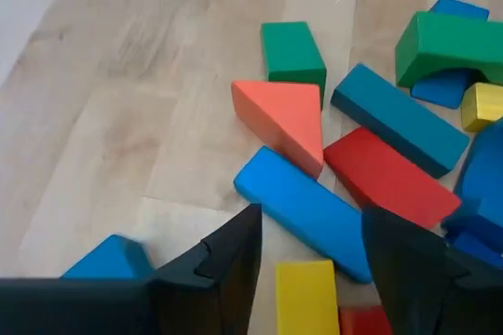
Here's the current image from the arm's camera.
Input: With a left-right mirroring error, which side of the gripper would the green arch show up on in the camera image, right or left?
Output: left
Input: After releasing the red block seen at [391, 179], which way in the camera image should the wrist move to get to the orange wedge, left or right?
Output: left
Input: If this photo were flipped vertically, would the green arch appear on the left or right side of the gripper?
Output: right
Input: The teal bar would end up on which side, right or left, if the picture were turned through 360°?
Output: right
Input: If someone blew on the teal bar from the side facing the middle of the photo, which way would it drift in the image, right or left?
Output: right
